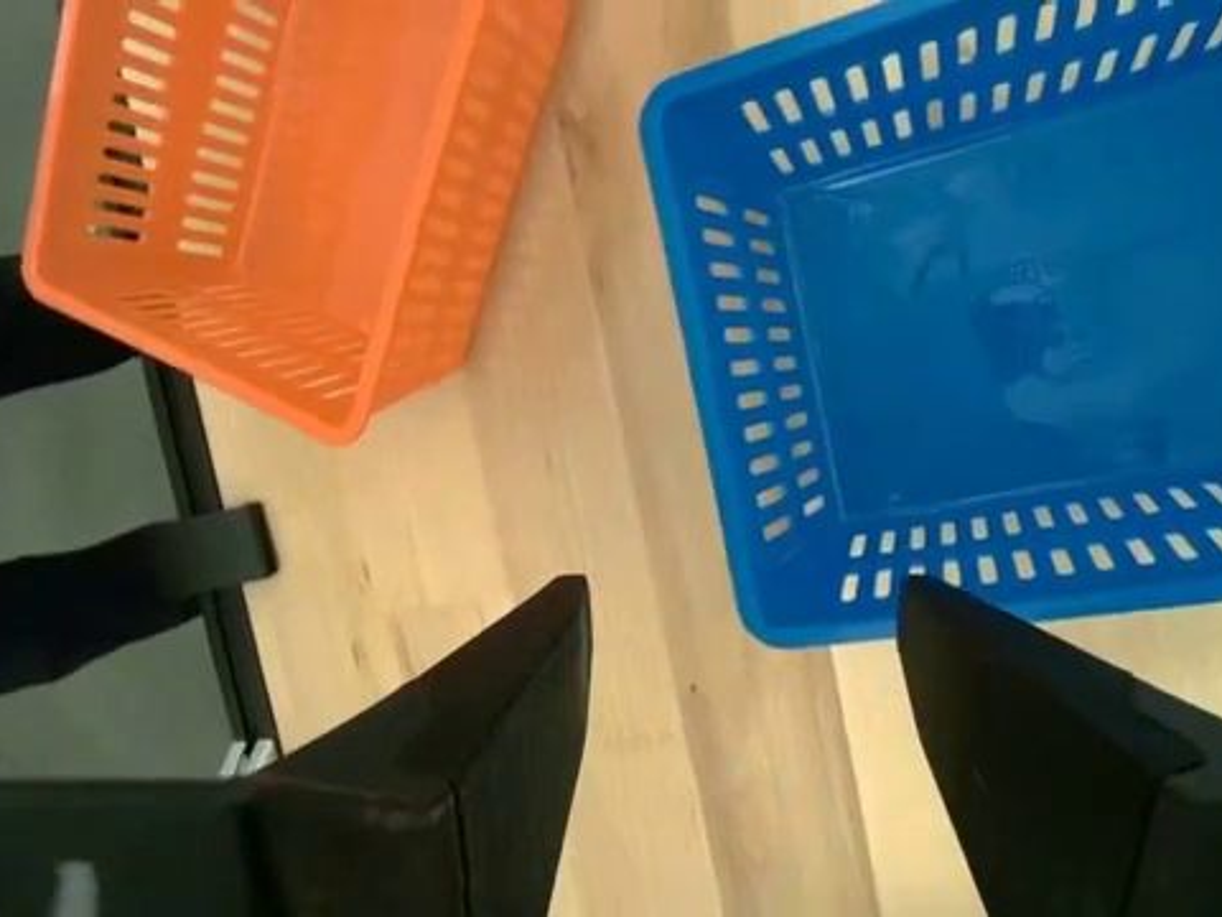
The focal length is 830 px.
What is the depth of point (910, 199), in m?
0.20
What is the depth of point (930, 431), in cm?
20.6
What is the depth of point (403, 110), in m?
0.24
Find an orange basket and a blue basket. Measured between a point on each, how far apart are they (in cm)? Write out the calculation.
Orange basket: at (286, 143), depth ≈ 25.4 cm
Blue basket: at (1083, 240), depth ≈ 19.0 cm
Gap in the image plane ≈ 22.0 cm
Depth gap = 25.4 − 19.0 = 6.4 cm
Straight-line distance = √(gap in the image plane² + depth gap²) = √(22.0² + 6.4²) = 22.9 cm
